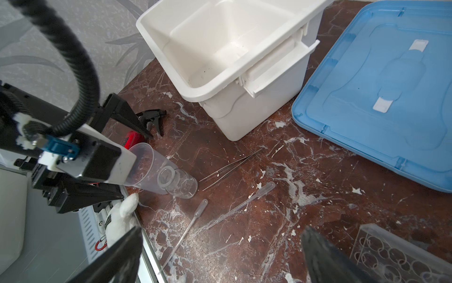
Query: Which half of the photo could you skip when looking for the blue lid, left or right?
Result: Left
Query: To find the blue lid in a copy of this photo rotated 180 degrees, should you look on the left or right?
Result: Left
